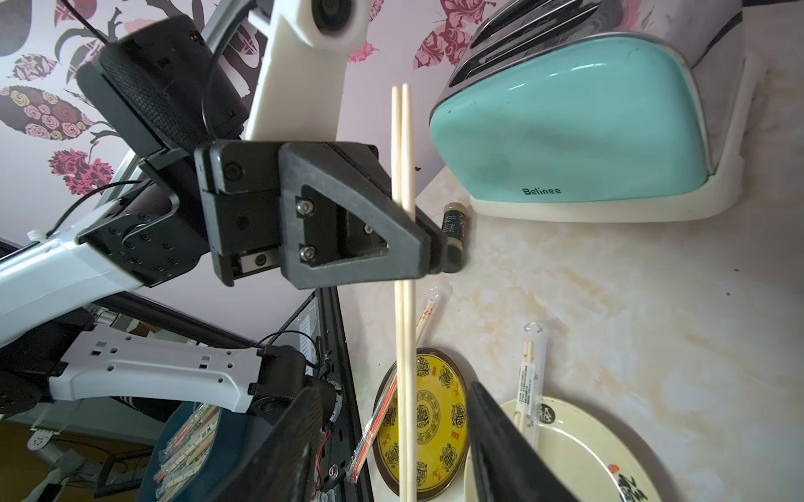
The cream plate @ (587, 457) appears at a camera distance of 23 cm.
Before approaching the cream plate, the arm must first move 16 cm to the right and 17 cm down.
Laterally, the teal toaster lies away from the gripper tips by 16 cm to the right.
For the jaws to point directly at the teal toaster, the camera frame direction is up.
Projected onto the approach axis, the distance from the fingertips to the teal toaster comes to 20 cm.
